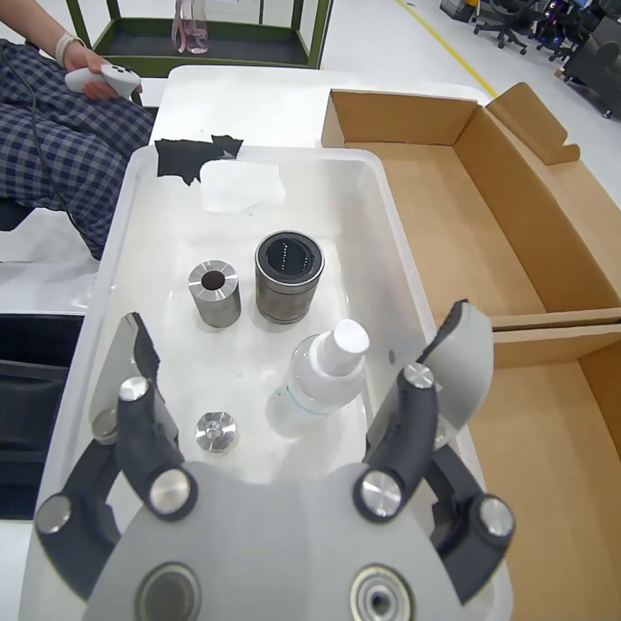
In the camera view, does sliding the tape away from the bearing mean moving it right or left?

Left.

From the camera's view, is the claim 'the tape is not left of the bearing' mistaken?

Yes.

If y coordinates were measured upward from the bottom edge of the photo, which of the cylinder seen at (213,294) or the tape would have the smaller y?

The cylinder.

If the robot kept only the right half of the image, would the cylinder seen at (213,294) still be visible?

No.

